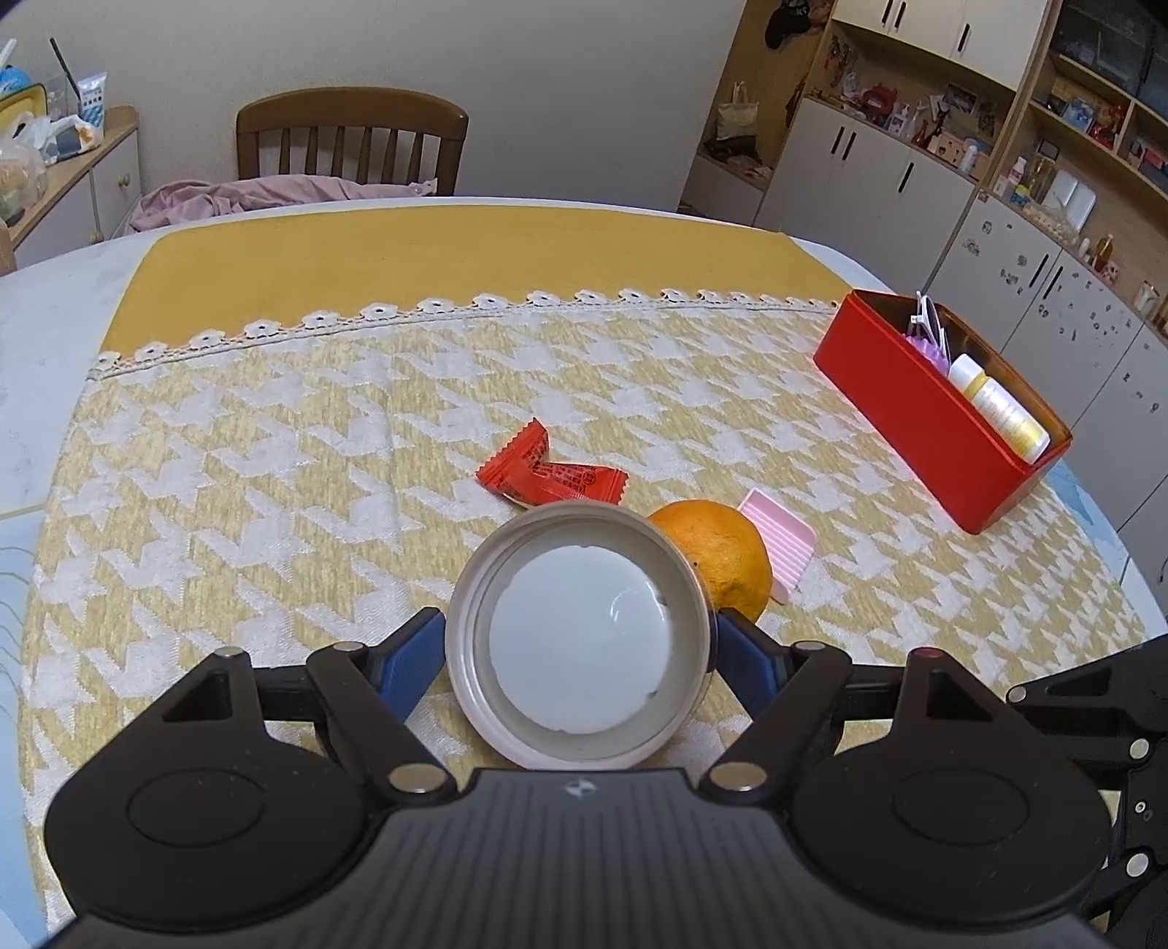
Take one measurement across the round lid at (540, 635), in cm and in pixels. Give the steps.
Actual size ≈ 6.9 cm
Opposite edges: (446, 635), (712, 635)
Apparent size = 712 - 446 = 266 px
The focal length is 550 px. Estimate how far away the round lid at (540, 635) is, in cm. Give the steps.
Depth = focal length × actual size / apparent size = 550 × 6.9 / 266 = 14.3 cm
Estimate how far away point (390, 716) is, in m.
0.073
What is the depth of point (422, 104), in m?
0.736
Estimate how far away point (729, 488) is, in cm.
26.2
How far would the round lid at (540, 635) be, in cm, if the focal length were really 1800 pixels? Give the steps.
Depth = focal length × actual size / apparent size = 1800 × 6.9 / 266 = 46.7 cm
